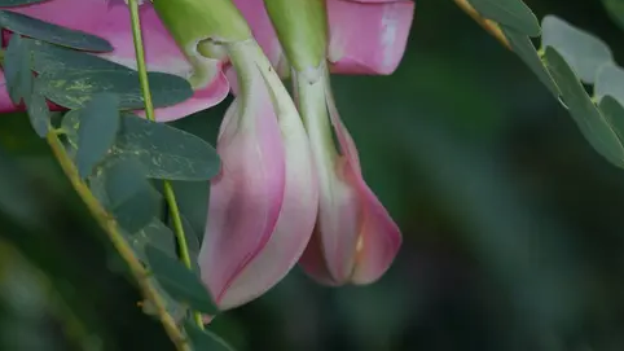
<question>Looking at this photo, what's the depth of the pink flower at (346, 51)? A rough figure will do.</question>
<answer>Approx. 0.21m.</answer>
<question>Say whether the green stem at (150, 117) is located less than 0.1m from the camera that shot this.</question>
<answer>Nope.</answer>
<question>the depth at the surface at (300, 178)? A rough figure will do.</question>
<answer>Approx. 0.19m.</answer>
<question>distance from camera to the curved petal at (258, 189)? A rough figure will do.</question>
<answer>Approx. 0.19m.</answer>
